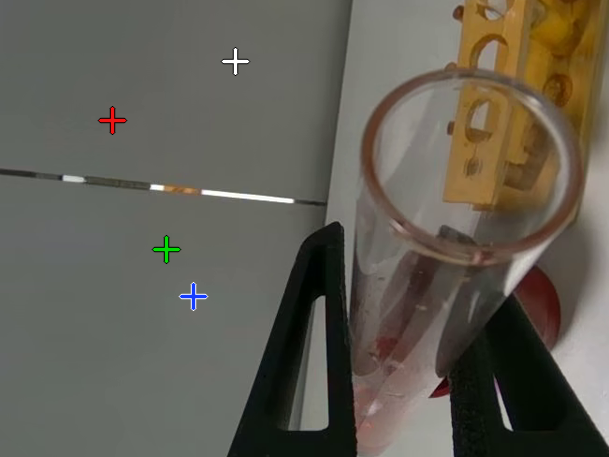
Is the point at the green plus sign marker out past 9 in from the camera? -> yes
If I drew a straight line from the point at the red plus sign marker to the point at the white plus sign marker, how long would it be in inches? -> approx. 4.0 in
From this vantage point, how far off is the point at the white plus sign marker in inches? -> approx. 17.7 in
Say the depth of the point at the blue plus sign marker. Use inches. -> approx. 17.9 in
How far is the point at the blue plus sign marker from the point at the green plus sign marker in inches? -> approx. 1.7 in
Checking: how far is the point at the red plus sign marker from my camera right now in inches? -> approx. 15.8 in
